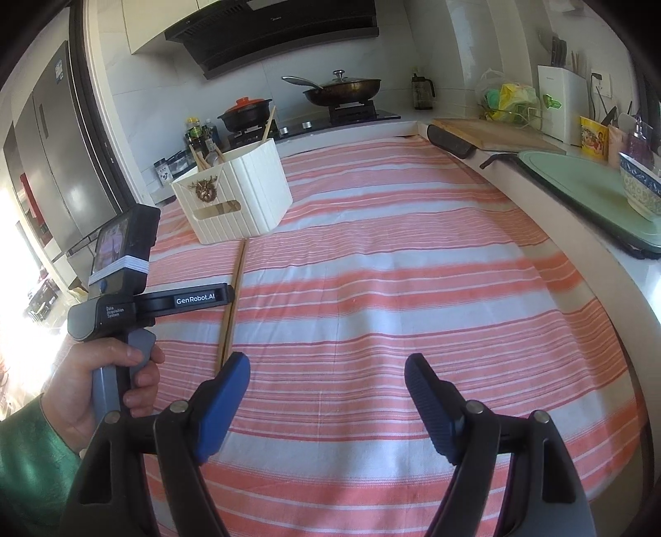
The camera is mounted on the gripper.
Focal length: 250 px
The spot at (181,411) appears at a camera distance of 0.066 m.
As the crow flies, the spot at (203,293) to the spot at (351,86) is 0.912 m.
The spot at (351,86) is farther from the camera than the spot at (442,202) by 0.382 m.
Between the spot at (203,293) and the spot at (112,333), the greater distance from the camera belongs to the spot at (203,293).
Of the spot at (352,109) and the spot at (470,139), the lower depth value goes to the spot at (470,139).
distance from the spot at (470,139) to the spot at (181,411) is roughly 0.526 m
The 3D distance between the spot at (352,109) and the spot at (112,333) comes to 1.015 m.
